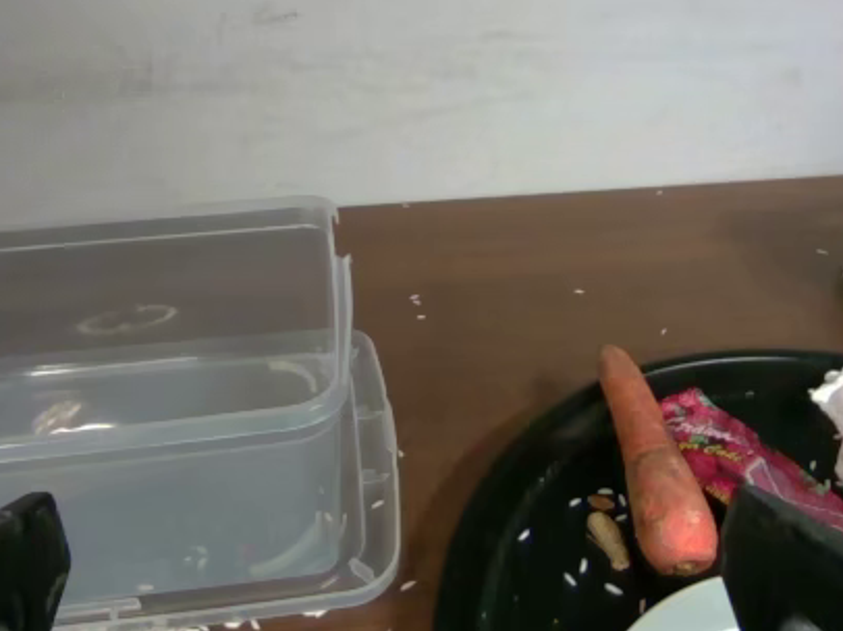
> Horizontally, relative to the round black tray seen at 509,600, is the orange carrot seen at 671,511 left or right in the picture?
Right
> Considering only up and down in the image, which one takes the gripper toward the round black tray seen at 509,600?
Down
